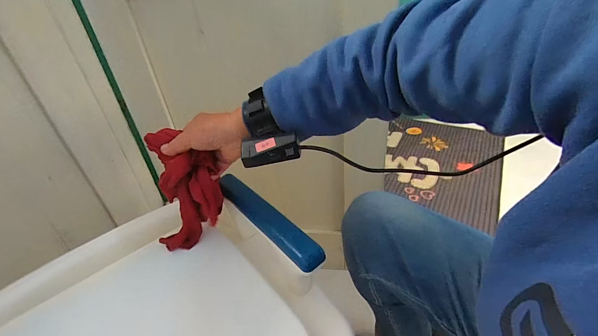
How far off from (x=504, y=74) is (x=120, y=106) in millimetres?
733

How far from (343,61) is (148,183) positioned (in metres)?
0.648

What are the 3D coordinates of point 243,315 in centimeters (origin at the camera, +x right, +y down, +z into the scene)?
(-8.2, 21.9, 44.7)

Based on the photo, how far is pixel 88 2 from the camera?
0.608 m

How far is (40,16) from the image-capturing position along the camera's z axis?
524mm

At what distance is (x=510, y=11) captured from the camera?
0.692 feet

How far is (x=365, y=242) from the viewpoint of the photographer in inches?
19.83

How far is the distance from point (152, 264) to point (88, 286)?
0.095 meters

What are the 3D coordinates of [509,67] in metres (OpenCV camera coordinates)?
(0.149, -0.071, 0.213)

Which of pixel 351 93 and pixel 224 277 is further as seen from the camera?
pixel 224 277

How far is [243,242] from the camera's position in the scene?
56.6cm

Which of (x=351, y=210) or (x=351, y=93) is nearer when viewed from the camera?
(x=351, y=93)

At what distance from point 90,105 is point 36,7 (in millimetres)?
186

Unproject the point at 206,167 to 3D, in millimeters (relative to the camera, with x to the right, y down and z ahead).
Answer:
(-135, 0, 438)

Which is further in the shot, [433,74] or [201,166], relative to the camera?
[201,166]

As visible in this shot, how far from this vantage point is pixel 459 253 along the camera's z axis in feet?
1.516

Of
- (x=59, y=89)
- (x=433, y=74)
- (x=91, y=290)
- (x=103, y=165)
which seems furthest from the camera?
(x=103, y=165)

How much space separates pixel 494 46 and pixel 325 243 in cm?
73.4

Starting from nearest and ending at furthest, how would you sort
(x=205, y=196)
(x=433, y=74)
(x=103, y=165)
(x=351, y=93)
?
1. (x=433, y=74)
2. (x=351, y=93)
3. (x=205, y=196)
4. (x=103, y=165)

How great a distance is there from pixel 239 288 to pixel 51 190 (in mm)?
462

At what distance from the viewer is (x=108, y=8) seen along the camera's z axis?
0.635 meters

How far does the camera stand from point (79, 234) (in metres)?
0.671

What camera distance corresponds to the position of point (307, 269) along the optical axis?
0.382 metres
